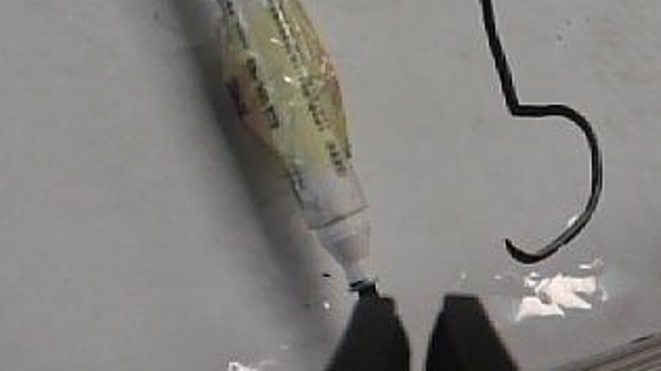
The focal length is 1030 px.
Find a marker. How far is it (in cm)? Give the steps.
Location: (280, 76)
Edge pixels: (227, 83), (317, 38)
Apparent size = sqrt((317 - 227)**2 + (83 - 38)**2) = 101 px
True size ~ 2.4 cm
Distance = focal length * true size / apparent size = 1030 * 2.4 / 101 = 24.5 cm
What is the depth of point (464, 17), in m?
0.300
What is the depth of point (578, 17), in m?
0.321
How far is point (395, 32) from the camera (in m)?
0.287
